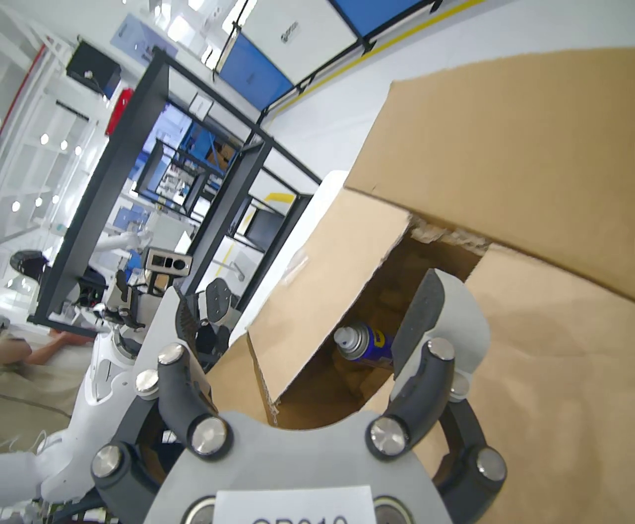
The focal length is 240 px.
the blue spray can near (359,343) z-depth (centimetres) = 25.3
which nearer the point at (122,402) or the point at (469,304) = point at (469,304)
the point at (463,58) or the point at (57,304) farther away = point at (463,58)
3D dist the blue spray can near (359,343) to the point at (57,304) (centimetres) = 87.4
